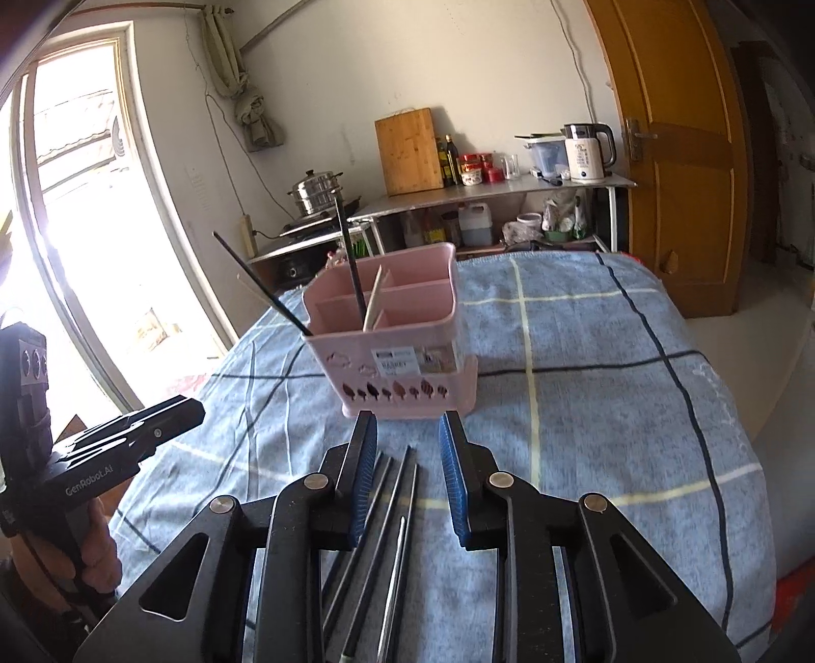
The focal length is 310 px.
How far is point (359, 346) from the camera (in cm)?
27.4
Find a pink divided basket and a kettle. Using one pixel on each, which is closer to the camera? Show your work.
Pink divided basket: at (411, 366), depth ≈ 27.8 cm
Kettle: at (584, 150), depth ≈ 85.3 cm
Comparison: 27.8 < 85.3
Closer to the camera: pink divided basket
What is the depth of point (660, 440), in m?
0.193
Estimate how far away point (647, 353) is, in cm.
27.4
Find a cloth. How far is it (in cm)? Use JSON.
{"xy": [598, 392], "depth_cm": 26.2}
